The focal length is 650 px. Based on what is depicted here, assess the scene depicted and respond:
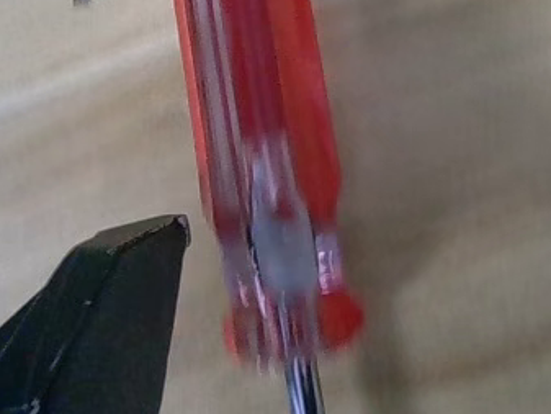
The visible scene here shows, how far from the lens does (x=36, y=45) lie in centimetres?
13.7

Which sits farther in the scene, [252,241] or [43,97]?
[43,97]

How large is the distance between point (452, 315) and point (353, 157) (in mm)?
33

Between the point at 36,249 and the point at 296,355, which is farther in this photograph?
the point at 36,249

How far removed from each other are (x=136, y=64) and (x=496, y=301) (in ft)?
0.27

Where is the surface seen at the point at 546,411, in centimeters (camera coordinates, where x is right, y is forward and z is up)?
(4.6, 10.5, -3.5)

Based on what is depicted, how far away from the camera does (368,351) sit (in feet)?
0.38

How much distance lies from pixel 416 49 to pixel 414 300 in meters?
0.04

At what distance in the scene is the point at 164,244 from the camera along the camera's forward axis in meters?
0.10

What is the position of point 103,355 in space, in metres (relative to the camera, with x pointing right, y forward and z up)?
(-0.019, 0.076, -0.017)

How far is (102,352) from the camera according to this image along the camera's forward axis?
2.97 inches

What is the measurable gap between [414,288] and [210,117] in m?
0.05

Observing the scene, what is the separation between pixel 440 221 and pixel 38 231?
0.262ft

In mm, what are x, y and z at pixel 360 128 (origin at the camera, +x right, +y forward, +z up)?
(16, 118, 14)

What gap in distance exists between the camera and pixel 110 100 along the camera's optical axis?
132mm

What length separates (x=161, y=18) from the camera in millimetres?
130

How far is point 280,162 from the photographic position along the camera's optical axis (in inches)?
4.02

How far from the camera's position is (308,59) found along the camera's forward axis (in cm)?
10.6

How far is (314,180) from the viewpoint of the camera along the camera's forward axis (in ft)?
0.34

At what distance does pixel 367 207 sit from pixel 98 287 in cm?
5.5
